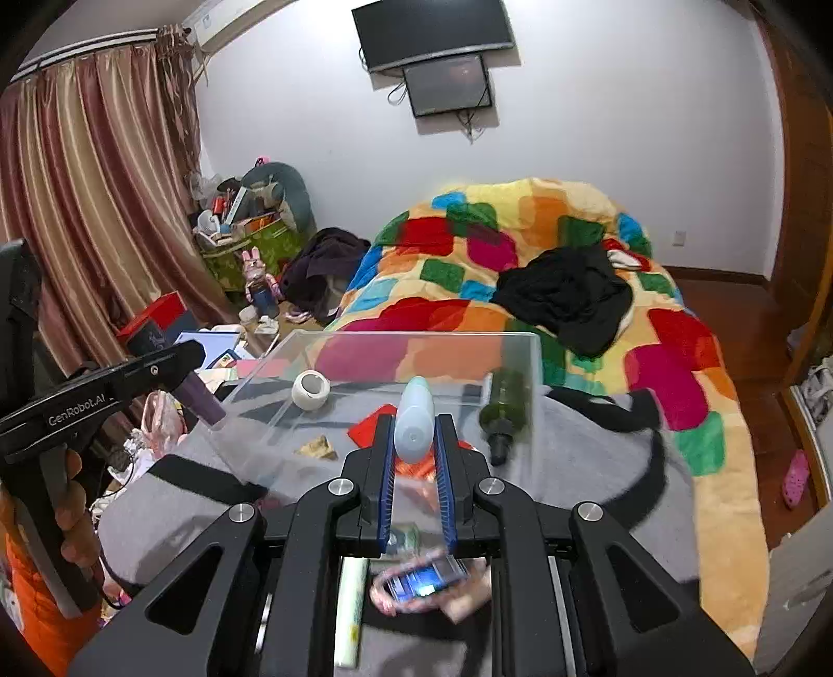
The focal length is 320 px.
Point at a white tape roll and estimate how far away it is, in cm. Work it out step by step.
Location: (311, 391)
Opposite edges: (293, 381), (326, 401)
Size in pixels = √((326 − 293)² + (401 − 381)²) = 39 px
Physical size ≈ 4.0 cm
Distance from the camera = focal length × physical size ÷ size in pixels = 320 × 4.0 ÷ 39 = 32.8 cm
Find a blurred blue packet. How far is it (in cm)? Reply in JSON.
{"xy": [425, 581], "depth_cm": 16.3}
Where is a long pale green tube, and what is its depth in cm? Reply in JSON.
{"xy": [350, 610], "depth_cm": 14.5}
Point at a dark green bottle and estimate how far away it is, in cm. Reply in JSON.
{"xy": [505, 409], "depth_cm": 24.6}
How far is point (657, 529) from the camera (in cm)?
15.1
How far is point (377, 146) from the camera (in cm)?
149.3
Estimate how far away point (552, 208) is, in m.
0.732
